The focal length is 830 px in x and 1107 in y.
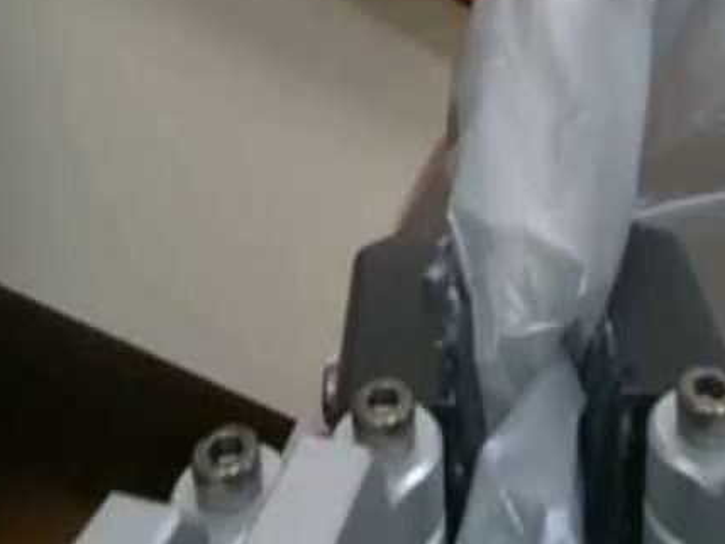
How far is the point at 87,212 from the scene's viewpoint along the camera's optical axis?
328mm

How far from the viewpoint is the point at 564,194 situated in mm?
116

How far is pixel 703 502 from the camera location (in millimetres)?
94

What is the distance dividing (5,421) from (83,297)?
0.309 meters

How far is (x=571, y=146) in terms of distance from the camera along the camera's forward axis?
117 mm

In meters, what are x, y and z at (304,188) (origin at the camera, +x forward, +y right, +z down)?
(0.328, -0.022, -0.025)

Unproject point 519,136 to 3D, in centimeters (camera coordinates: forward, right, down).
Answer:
(11.9, 2.3, -1.5)

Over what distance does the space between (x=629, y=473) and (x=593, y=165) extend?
3.3cm

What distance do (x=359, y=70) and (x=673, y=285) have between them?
20.9cm

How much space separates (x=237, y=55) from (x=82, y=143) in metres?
0.064

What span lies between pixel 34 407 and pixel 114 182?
34.9 centimetres

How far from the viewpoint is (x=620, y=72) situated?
4.69 inches

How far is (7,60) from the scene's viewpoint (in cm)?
30.9

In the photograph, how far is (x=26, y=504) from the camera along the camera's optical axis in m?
0.563

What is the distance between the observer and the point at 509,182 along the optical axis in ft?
0.387

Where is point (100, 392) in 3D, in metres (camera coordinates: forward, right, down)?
(0.670, -0.200, 0.068)

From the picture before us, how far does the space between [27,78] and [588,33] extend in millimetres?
249

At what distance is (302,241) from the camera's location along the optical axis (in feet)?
1.097
